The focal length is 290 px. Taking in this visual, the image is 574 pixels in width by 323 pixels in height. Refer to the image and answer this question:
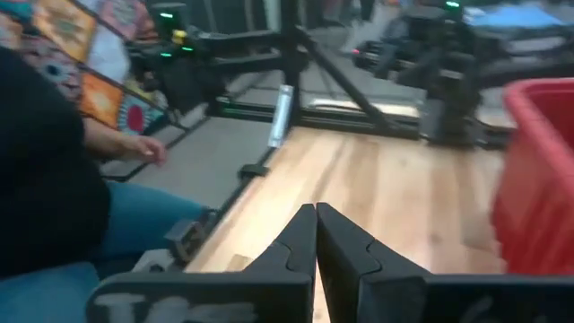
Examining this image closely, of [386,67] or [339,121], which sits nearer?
[386,67]

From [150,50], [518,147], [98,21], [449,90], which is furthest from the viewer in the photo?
[98,21]

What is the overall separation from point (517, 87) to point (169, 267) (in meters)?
0.52

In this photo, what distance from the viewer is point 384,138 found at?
0.67m

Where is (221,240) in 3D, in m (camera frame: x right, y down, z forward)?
(-0.103, 0.122, 0.455)

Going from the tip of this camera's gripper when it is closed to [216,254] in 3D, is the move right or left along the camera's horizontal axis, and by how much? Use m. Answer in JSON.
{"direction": "left", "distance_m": 0.117}

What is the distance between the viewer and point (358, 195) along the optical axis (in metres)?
0.52

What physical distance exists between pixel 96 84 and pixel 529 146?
229.3 cm

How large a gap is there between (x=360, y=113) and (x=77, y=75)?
6.232ft

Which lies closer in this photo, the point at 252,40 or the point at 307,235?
the point at 307,235

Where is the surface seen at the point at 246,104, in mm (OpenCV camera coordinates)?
(-117, -163, 814)

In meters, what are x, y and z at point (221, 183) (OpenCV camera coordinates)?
(-0.135, 0.042, 0.597)

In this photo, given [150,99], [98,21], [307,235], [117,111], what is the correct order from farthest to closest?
[150,99]
[117,111]
[98,21]
[307,235]

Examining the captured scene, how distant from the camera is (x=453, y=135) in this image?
62.0cm

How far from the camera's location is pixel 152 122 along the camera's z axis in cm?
240.2

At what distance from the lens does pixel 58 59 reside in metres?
1.70

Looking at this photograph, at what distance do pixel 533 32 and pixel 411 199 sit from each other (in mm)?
391

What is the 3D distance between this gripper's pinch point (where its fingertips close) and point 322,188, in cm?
43.6

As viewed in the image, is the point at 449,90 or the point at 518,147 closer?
the point at 518,147

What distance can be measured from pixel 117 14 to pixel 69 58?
19.29 inches

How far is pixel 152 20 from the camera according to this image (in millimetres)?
709

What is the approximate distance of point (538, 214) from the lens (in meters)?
0.30

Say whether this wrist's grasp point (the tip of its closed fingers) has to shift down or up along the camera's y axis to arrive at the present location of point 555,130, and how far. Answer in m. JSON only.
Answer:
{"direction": "up", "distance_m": 0.060}

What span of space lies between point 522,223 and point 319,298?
10.03 inches

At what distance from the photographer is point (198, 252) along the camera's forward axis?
43.7 cm

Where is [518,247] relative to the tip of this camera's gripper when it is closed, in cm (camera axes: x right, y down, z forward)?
(26.2, 8.1, 23.1)

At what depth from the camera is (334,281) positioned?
3.07 inches
